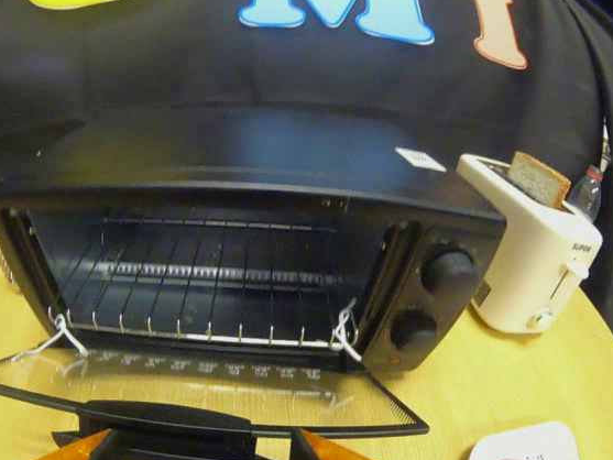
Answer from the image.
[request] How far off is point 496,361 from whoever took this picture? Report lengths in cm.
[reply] ~34.4cm.
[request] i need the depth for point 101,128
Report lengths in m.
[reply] ~0.276m.
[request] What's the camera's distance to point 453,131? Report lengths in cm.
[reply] ~72.6cm.
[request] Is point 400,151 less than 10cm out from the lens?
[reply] No.
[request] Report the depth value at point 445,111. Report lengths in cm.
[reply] ~70.0cm.
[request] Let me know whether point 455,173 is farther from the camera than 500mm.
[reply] No.
